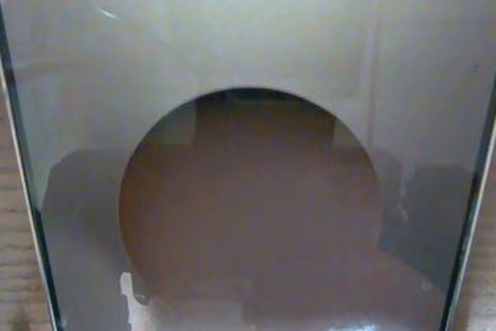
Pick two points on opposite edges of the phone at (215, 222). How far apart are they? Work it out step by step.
True span ≈ 8.7 cm
Edge pixels: (32, 222), (474, 222)
Apparent span = 474 - 32 = 442 px
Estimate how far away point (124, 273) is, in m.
0.087
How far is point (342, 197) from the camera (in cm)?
8.2
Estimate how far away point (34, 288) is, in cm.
9.1
